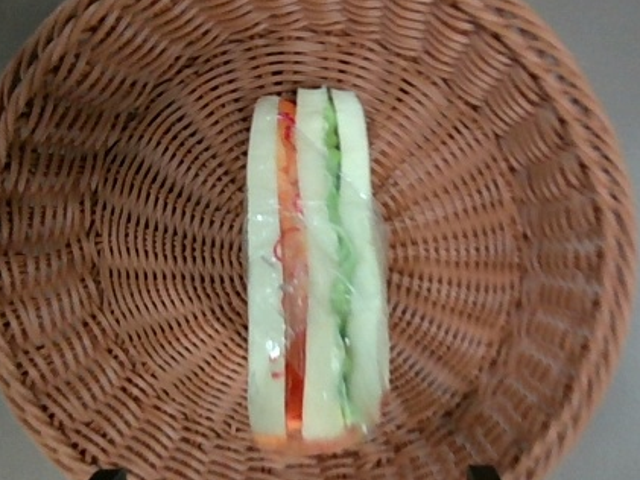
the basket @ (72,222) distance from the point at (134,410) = 10.0 centimetres
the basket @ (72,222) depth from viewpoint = 30.0 centimetres
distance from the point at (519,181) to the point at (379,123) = 7.4 centimetres
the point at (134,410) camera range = 31.2 centimetres
